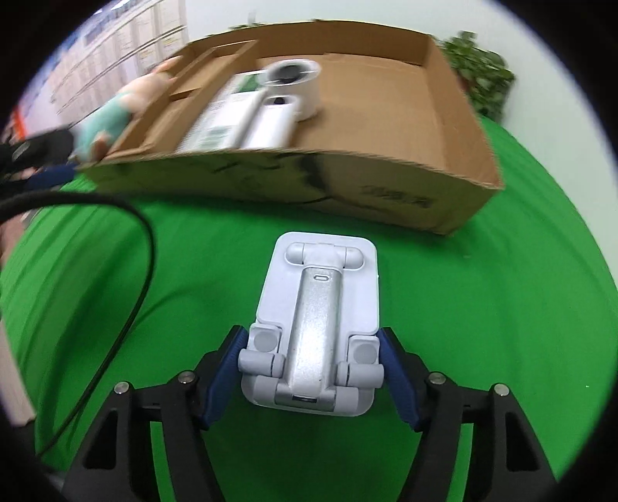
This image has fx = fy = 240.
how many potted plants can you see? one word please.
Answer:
one
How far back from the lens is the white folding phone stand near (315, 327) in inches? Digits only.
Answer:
4.3
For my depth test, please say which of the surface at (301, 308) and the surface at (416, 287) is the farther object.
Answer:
surface at (416, 287)
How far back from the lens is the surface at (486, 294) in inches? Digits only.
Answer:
5.6
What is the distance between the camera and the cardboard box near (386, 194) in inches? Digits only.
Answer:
5.5
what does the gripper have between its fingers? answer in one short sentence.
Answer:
it's holding a white folding phone stand.
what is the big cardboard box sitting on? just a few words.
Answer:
on a green cloth
